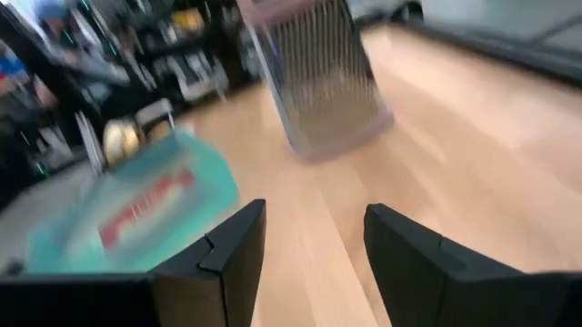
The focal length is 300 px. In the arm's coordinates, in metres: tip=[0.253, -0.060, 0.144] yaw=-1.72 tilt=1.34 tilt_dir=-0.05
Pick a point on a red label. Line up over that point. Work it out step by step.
Red label: pixel (148, 201)
Going straight down, the gripper lands: below the picture
Offset right in the picture ≈ -0.318 m
Offset up in the picture ≈ 0.276 m
Picture right, in the arm's axes = (cos(yaw), sin(yaw)) = (cos(-1.72), sin(-1.72)) = (-0.149, -0.989)
Picture up, in the arm's axes = (-sin(yaw), cos(yaw)) = (0.989, -0.149)
Move = offset right * picture right + offset up * picture up = -0.318 * (-0.149, -0.989) + 0.276 * (0.989, -0.149) = (0.320, 0.273) m
New position = tip + move = (0.253, -0.060) + (0.320, 0.273) = (0.573, 0.213) m
Distance to move = sqrt(0.320^2 + 0.273^2) = 0.421 m
Lined up to begin with (within 0.02 m)? 0.421 >= 0.02, so no
